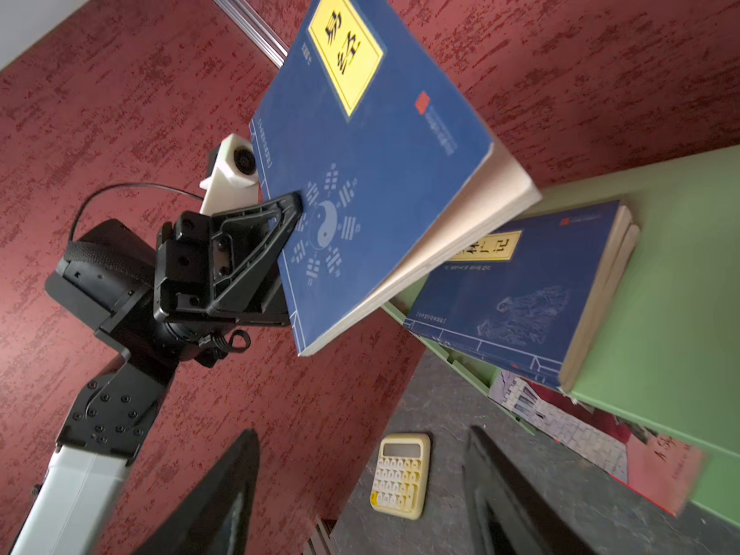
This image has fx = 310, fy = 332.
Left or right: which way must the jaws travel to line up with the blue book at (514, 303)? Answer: right
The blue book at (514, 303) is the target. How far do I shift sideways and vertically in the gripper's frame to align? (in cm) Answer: 12.7 to the right, then 4.7 down
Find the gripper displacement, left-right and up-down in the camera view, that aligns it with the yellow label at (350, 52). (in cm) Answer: 0.4 to the left, then 11.0 up
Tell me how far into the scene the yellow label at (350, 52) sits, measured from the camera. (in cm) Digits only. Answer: 15.7
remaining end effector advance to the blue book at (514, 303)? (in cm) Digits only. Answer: 15.5
